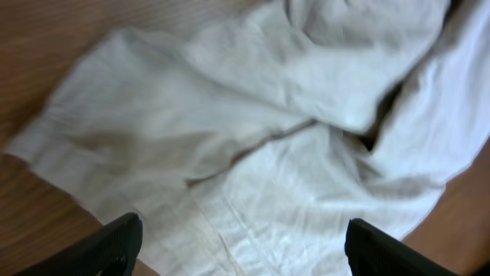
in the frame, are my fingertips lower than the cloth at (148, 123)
yes
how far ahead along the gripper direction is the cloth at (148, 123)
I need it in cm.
12 cm
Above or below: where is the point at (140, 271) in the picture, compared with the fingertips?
below
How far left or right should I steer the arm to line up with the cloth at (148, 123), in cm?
8 cm left
